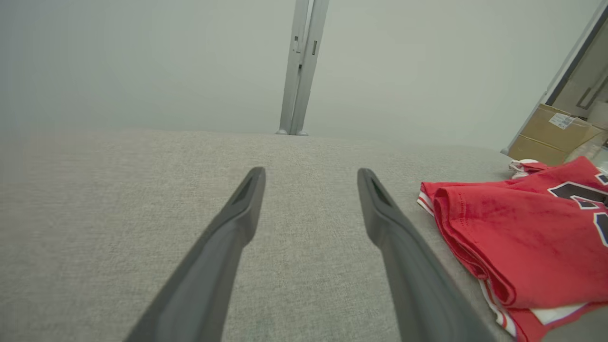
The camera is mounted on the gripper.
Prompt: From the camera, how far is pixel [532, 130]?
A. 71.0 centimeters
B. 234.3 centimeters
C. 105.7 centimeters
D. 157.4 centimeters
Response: C

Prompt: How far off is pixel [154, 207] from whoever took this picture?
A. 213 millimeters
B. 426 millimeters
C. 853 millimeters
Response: A

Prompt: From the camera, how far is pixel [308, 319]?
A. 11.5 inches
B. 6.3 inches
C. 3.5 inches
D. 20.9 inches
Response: B

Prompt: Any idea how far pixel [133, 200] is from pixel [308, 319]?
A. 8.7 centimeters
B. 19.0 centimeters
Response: B

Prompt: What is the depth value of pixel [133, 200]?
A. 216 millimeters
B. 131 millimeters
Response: A

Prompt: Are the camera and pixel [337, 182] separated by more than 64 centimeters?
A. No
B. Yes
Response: A

